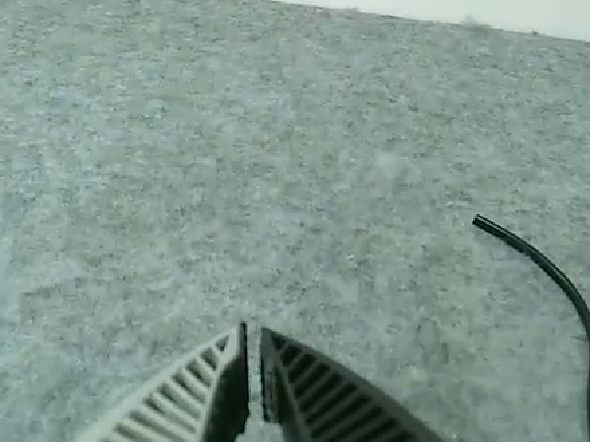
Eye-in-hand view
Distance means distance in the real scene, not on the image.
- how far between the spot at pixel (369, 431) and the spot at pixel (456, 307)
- 15.1 centimeters
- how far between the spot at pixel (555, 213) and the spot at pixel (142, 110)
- 20.5 centimeters
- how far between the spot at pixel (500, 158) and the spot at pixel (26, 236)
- 22.2 centimeters
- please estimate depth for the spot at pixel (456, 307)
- 23.4 centimeters
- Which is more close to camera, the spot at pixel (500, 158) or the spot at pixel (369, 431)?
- the spot at pixel (369, 431)
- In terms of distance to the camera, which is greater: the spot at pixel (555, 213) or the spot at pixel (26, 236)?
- the spot at pixel (555, 213)
